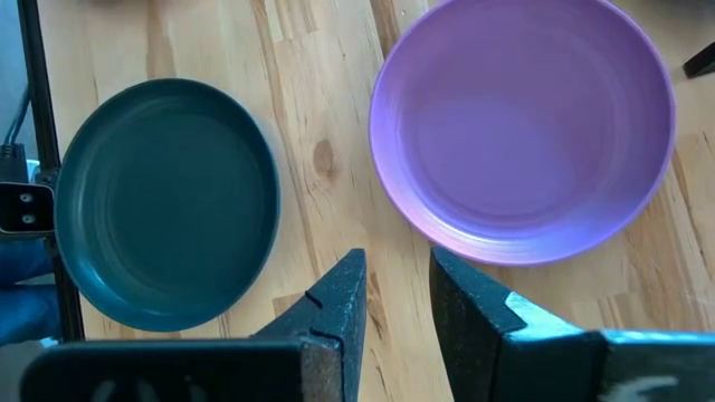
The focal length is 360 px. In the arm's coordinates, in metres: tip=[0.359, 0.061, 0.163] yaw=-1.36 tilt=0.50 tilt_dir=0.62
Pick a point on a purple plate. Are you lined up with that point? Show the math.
Purple plate: at (522, 109)
Spot straight below the gripper: (426, 248)
Offset right in the picture: about 0.072 m
Offset up in the picture: about 0.102 m
Picture right, in the arm's axes = (cos(yaw), sin(yaw)) = (cos(-1.36), sin(-1.36)) = (0.209, -0.978)
Picture up, in the arm's axes = (-sin(yaw), cos(yaw)) = (0.978, 0.209)
Move = offset right * picture right + offset up * picture up = 0.072 * (0.209, -0.978) + 0.102 * (0.978, 0.209) = (0.115, -0.049) m
Target = tip + move = (0.359, 0.061) + (0.115, -0.049) = (0.474, 0.012) m
Length of the move = sqrt(0.115^2 + (-0.049)^2) = 0.125 m
Lined up (within 0.02 m)? 0.125 >= 0.02, so no
